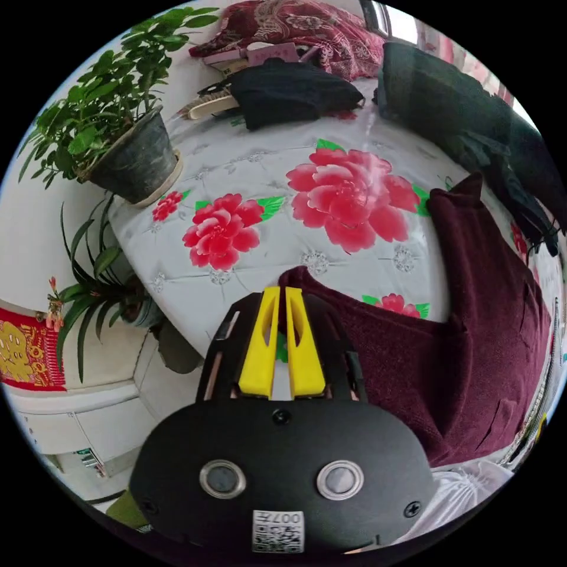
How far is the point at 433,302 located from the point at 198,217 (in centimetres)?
35.5

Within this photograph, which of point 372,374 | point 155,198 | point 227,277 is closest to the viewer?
point 372,374

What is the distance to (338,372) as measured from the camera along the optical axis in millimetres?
65

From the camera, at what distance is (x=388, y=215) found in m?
0.185

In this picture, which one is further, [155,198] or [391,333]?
[155,198]

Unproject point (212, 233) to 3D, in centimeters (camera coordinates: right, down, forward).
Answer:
(-10.3, -7.9, 21.6)

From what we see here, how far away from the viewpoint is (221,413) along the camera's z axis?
1.79 inches

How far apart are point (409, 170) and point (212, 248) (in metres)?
0.345

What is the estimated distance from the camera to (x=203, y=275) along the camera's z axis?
0.667 ft

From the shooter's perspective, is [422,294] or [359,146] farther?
[359,146]

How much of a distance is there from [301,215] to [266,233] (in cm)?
5.1

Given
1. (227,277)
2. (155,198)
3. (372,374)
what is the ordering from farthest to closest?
(155,198), (227,277), (372,374)

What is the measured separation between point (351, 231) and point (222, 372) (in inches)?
7.80

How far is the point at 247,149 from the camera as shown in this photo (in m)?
0.248

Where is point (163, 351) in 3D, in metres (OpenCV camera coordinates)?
(-0.610, 0.312, 0.663)

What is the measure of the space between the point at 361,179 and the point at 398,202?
2.50 inches

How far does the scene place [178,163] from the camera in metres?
0.248

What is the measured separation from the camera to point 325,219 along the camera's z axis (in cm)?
19.7

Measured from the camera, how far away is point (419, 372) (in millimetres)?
148

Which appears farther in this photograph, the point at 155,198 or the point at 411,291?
the point at 155,198

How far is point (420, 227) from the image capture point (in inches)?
6.90

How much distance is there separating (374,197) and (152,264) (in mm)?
359

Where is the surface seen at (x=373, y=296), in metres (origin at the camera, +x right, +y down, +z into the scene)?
(0.100, 0.009, 0.172)
